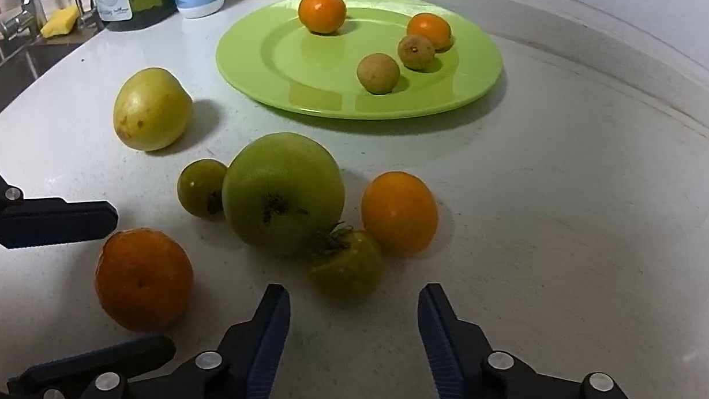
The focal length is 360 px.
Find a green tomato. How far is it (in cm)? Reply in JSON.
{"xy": [347, 275], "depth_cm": 12.4}
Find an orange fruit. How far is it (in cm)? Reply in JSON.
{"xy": [145, 278], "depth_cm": 10.8}
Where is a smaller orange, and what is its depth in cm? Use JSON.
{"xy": [321, 11], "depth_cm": 26.2}
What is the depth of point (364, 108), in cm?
19.4
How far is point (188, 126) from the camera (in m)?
0.210
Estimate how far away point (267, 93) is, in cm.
20.2
